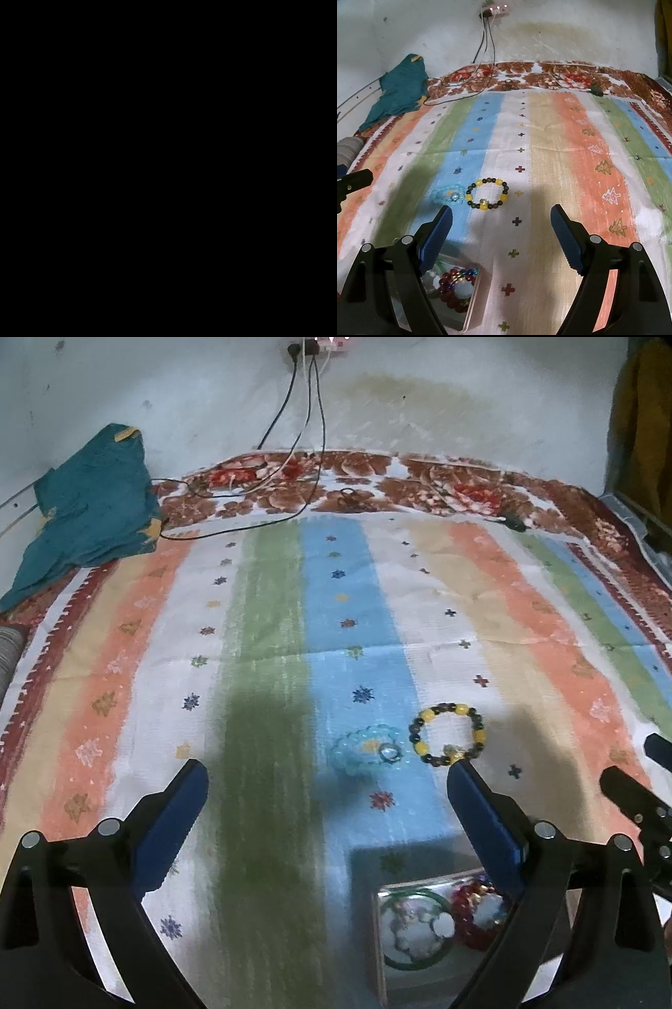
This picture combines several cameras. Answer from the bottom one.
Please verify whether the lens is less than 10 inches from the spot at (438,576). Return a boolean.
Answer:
False
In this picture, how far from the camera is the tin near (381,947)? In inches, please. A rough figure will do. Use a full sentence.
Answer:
The z-distance from the camera to the tin near (381,947) is 7 inches.
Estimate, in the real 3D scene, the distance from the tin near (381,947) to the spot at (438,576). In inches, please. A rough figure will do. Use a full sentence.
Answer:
The estimated distance from the spot at (438,576) to the tin near (381,947) is 20 inches.
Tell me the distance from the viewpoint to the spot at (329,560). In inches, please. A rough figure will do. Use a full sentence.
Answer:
Seen from the camera, the spot at (329,560) lies at a depth of 20 inches.
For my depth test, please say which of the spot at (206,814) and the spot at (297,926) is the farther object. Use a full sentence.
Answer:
From the camera's viewpoint, the farther of the spot at (206,814) and the spot at (297,926) is the spot at (206,814).
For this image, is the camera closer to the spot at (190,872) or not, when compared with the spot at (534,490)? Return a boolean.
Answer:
True
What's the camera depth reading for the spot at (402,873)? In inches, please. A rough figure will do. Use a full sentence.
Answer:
The photo places the spot at (402,873) at a depth of 9 inches.
